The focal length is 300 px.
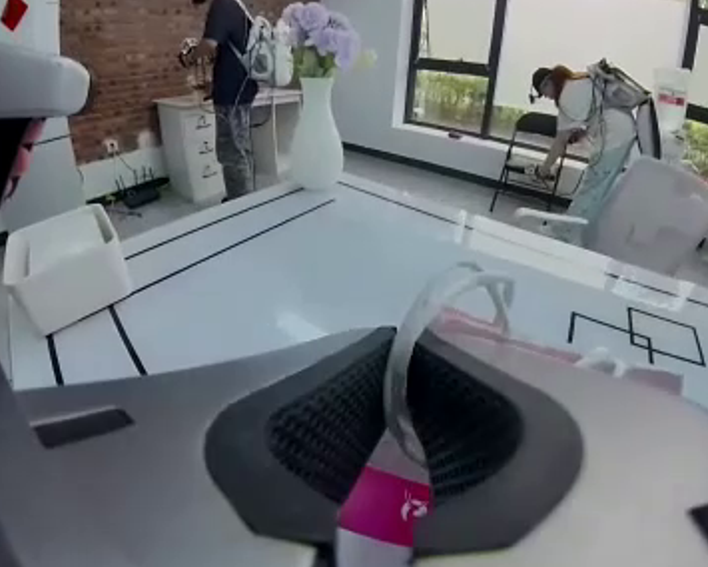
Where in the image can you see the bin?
[70,266]

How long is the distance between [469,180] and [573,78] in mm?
1490

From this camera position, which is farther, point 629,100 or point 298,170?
point 629,100

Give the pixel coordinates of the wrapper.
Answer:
[391, 504]

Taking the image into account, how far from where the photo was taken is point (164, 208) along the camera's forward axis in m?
2.13

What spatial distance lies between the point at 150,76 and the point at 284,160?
4.656ft

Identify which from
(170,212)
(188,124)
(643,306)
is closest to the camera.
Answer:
(643,306)

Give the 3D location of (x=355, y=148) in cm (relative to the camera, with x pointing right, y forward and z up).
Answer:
(-1.0, 327.2, 154.6)

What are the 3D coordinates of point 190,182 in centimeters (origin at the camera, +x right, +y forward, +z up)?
(-124.3, 208.0, 67.4)

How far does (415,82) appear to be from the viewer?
2638 millimetres

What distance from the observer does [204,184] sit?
2.17 meters

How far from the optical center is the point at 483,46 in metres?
2.01

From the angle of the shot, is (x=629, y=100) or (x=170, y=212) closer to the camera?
(x=629, y=100)

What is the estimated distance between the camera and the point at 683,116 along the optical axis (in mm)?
1056

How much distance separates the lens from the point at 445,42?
86.55 inches

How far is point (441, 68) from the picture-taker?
2.38 meters

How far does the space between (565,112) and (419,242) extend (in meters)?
1.69

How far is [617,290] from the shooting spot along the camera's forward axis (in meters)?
0.31

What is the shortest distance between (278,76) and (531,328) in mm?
1788
